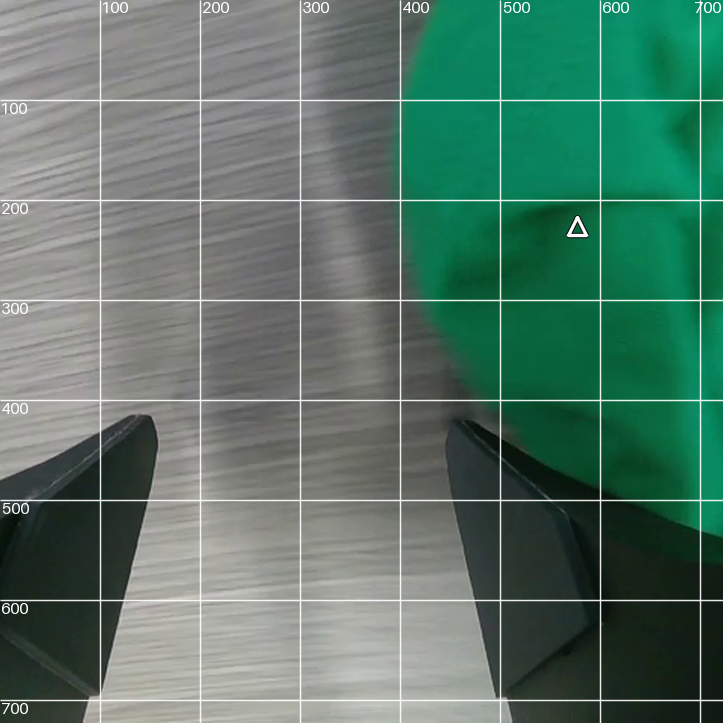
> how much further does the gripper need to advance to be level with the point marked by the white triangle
29 mm.
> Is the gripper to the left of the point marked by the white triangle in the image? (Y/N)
Y.
